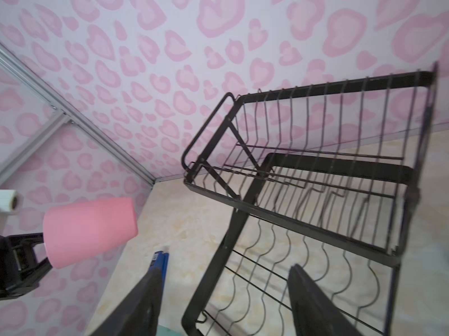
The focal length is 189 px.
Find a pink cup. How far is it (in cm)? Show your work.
Location: (89, 230)
Endpoints: (84, 202), (95, 256)
Span in pixels = √((95 − 84)² + (256 − 202)²) = 55 px
Actual span ≈ 7.0 cm
Distance from the camera = focal length × actual span ÷ span in pixels = 189 × 7.0 ÷ 55 = 24.1 cm
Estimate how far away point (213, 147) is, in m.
0.341
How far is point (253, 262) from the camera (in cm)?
40.5
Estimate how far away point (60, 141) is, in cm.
62.8
